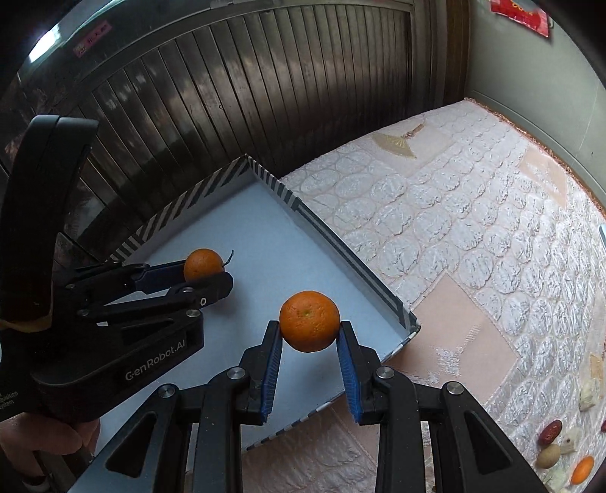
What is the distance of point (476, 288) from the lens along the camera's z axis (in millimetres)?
150

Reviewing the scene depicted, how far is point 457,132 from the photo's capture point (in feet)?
0.823

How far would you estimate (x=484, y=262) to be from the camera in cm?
15.7

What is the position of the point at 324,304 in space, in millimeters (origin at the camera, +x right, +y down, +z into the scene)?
(10, 18, 116)

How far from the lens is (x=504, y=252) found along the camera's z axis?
0.158m

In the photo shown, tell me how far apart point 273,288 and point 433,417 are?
0.144 m

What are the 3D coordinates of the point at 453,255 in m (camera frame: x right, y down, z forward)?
(0.125, -0.012, 0.167)

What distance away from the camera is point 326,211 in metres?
0.209

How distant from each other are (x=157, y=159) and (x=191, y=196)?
0.098m

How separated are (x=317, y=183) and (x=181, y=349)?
201mm

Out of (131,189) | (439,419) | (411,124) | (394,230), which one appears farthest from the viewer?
(411,124)

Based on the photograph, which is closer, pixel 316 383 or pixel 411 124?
pixel 316 383

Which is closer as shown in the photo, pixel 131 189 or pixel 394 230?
pixel 394 230

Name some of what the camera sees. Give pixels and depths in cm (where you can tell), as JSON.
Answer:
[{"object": "tray", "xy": [265, 243], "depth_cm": 20.2}, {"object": "stemmed orange", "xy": [203, 264], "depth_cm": 15.5}, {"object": "red date", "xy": [550, 432]}, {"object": "tan round fruit", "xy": [548, 455]}]

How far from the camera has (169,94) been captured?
18.1 cm

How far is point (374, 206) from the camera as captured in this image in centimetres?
20.3

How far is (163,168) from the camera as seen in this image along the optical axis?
0.245 m

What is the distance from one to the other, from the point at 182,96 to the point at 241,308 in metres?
0.257
